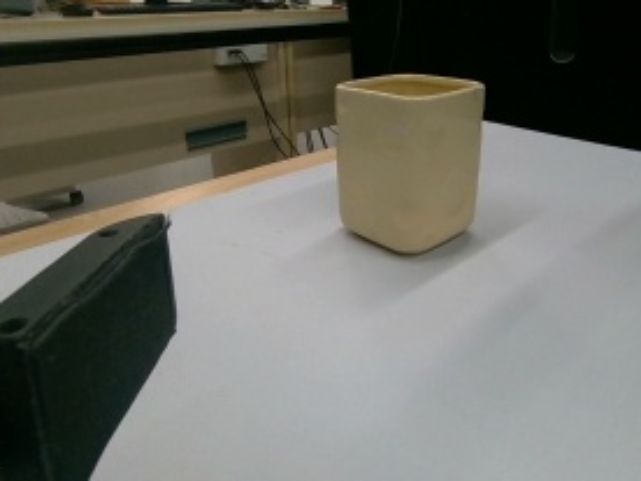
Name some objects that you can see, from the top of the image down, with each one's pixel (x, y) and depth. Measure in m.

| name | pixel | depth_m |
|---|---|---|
| white power outlet | [249, 52] | 1.546 |
| beige ceramic cup | [409, 145] | 0.309 |

